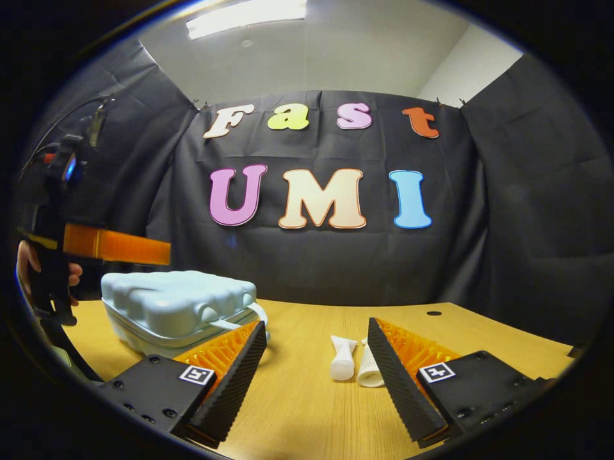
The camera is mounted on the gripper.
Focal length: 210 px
1. How far does the spot at [466, 158] lie from the point of view of this shot?
1. 82.3cm
2. 179.1cm
1.
2. Roughly how much farther back than the spot at [327, 308] is the spot at [290, 205]?
1. 4.1cm
2. 1.9cm
3. 9.0cm
4. 19.7cm
4.
3. How long would a straight line from the spot at [234, 289] to the spot at [300, 322] be?
1. 27.9cm
2. 19.5cm
3. 57.3cm
4. 40.0cm
1.
4. If you measured straight from the spot at [466, 158] to the spot at [152, 306] with a ruler, what would you get?
1. 62.6cm
2. 136.5cm
3. 297.6cm
4. 28.7cm
2.
5. Let me know the depth of the spot at [300, 322].
1. 29.8cm
2. 53.6cm
3. 173.5cm
4. 96.5cm
2.
6. What's nearer the camera in this picture, the spot at [403, 311] or the spot at [234, 289]?
1. the spot at [234, 289]
2. the spot at [403, 311]
1.
7. From where this photo was taken, how far away is the spot at [152, 306]?
1. 16.2cm
2. 7.6cm
1.
